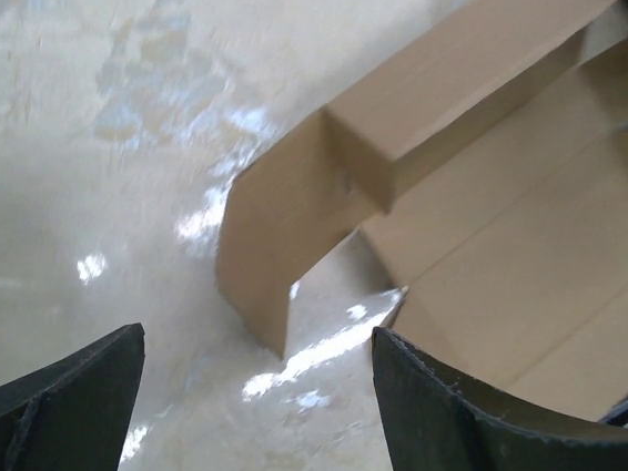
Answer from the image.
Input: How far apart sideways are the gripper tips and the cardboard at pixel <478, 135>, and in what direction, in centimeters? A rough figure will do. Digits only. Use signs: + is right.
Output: +14
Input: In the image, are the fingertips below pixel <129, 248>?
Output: yes
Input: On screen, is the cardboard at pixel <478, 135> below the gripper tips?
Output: no
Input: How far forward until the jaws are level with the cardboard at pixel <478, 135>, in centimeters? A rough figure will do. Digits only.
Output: 17
